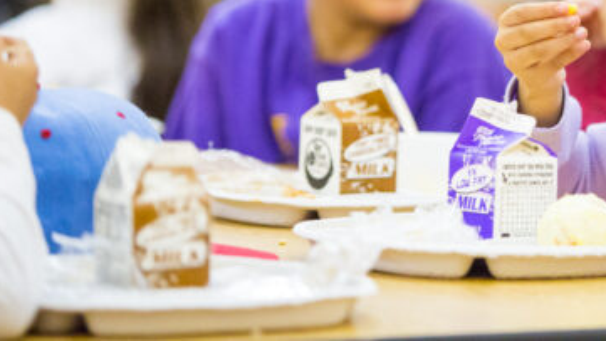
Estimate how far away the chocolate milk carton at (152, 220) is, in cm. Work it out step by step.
Edges: (151, 139), (151, 288)
True size ≈ 10.2 cm
Size in pixels = 288 - 139 = 149 px
Focal length ≈ 3560 px
Depth = focal length · true size / size in pixels = 3560 · 10.2 / 149 = 243.7 cm
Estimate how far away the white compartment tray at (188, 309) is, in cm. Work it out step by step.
Edges: (42, 296), (370, 294)
True size ≈ 22.2 cm
Size in pixels = √((370 - 42)² + (296 - 294)²) = 328 px
Depth = focal length · true size / size in pixels = 3560 · 22.2 / 328 = 241.0 cm
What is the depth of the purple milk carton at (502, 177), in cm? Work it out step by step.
Edges: (501, 102), (501, 240)
True size ≈ 10.4 cm
Size in pixels = 240 - 102 = 138 px
Depth = focal length · true size / size in pixels = 3560 · 10.4 / 138 = 268.3 cm
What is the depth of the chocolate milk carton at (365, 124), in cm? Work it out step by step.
Edges: (360, 71), (359, 194)
True size ≈ 10.1 cm
Size in pixels = √((360 - 359)² + (194 - 71)²) = 123 px
Depth = focal length · true size / size in pixels = 3560 · 10.1 / 123 = 292.3 cm
